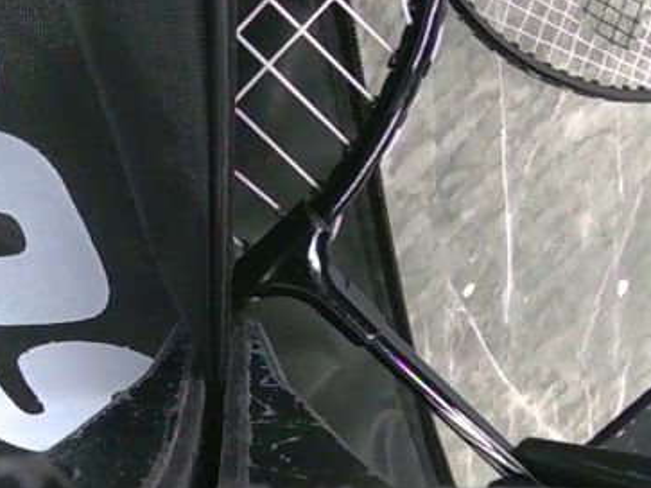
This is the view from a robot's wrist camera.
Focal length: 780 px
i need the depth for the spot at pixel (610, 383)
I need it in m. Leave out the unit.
0.456
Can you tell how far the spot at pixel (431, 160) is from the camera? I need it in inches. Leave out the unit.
14.3
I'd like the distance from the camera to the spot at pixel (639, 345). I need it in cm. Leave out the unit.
46.1
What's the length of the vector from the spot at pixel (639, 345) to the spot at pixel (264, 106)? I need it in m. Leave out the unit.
0.274
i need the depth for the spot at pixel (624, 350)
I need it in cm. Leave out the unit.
45.5
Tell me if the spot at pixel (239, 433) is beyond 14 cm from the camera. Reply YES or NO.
NO
